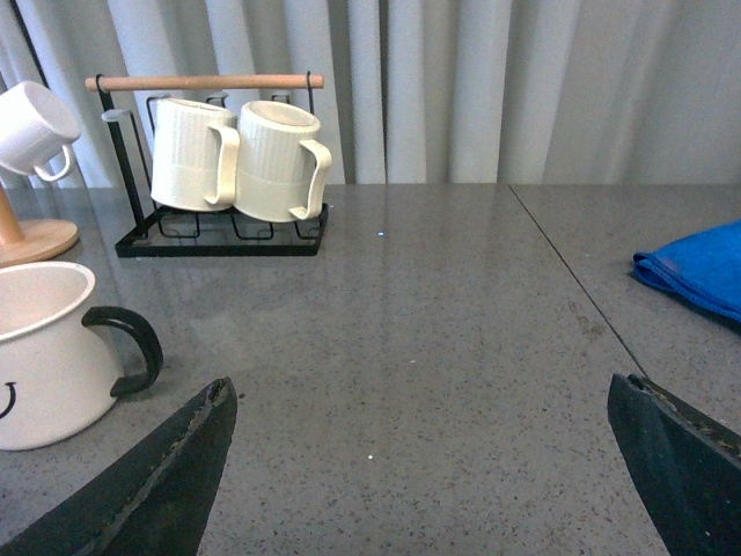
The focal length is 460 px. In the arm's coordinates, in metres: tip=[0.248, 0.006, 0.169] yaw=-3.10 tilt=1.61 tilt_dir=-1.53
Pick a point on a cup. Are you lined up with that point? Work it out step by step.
Cup: pixel (52, 359)
Where the gripper would land if lowered vertically: below the image
Error right in the image ≈ -0.192 m
Error up in the image ≈ 0.131 m
Image right, in the arm's axes = (cos(yaw), sin(yaw)) = (cos(-3.10), sin(-3.10)) = (-0.999, -0.042)
Image up, in the arm's axes = (-sin(yaw), cos(yaw)) = (0.042, -0.999)
Move = error right × image right + error up × image up = -0.192 × (-0.999, -0.042) + 0.131 × (0.042, -0.999) = (0.197, -0.123) m
Target = tip + move = (0.248, 0.006) + (0.197, -0.123) = (0.445, -0.117) m
Distance to move = √(0.197² + (-0.123)²) = 0.232 m
Lined up (within 0.02 m)? 0.232 ≥ 0.02, so no
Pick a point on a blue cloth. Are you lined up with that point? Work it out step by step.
Blue cloth: pixel (695, 272)
Where the gripper would land if lowered vertically: below the image
Error right in the image ≈ 0.291 m
Error up in the image ≈ 0.305 m
Image right, in the arm's axes = (cos(yaw), sin(yaw)) = (cos(-3.10), sin(-3.10)) = (-0.999, -0.042)
Image up, in the arm's axes = (-sin(yaw), cos(yaw)) = (0.042, -0.999)
Move = error right × image right + error up × image up = 0.291 × (-0.999, -0.042) + 0.305 × (0.042, -0.999) = (-0.278, -0.317) m
Target = tip + move = (0.248, 0.006) + (-0.278, -0.317) = (-0.030, -0.311) m
Distance to move = √((-0.278)² + (-0.317)²) = 0.422 m
Lined up (within 0.02 m)? 0.422 ≥ 0.02, so no
